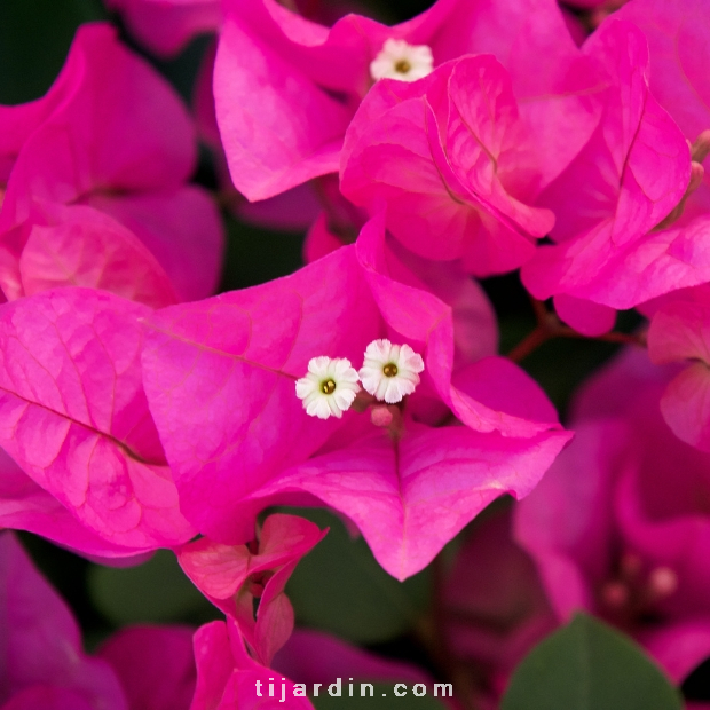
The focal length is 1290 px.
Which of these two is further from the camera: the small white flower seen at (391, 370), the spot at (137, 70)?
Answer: the spot at (137, 70)
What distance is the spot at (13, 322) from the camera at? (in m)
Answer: Maybe 0.153 m.
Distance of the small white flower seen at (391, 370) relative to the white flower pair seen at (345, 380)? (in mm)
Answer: I'd say 6 mm.
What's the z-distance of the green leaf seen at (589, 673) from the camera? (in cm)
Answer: About 17.1 cm from the camera.
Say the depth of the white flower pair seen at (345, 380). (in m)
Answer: Roughly 0.154 m from the viewpoint.
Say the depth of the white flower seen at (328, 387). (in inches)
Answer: Estimated at 6.1 in.
